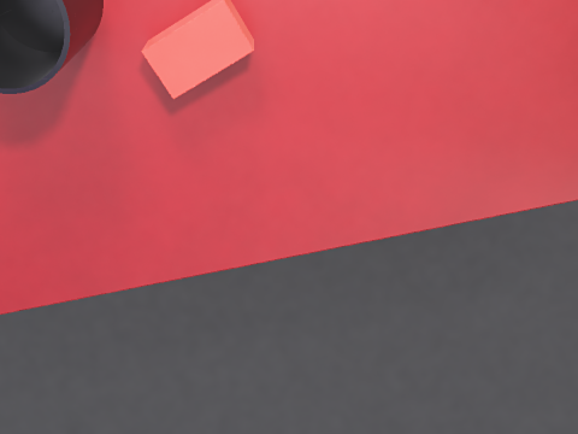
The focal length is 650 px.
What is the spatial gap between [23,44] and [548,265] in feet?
3.666

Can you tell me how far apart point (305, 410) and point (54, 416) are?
0.549 metres

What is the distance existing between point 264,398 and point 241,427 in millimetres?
98

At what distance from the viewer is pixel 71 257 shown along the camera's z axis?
0.505m

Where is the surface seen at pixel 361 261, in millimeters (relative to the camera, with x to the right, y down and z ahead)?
(140, 85, 1258)

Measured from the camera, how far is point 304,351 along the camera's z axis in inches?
53.21

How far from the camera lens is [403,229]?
510mm

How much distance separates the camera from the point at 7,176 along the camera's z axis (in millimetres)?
471

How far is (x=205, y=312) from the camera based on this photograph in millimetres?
1294

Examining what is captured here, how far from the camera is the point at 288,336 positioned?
1.332 meters

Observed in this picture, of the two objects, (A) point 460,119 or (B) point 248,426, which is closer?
(A) point 460,119

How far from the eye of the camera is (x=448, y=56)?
1.474 feet

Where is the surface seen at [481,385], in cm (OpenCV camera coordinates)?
(41.2, 36.1, 141.9)

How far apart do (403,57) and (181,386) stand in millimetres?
1087

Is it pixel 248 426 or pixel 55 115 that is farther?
pixel 248 426

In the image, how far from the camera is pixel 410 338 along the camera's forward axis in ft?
4.429

